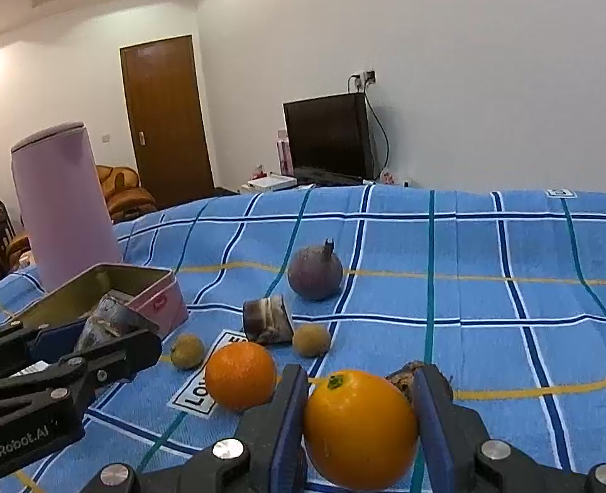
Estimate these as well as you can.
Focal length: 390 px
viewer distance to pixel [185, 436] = 21cm
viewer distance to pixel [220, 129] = 404cm
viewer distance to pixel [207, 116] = 433cm
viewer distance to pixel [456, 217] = 39cm
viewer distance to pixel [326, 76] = 213cm
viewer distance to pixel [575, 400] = 17cm
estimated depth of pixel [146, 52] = 384cm
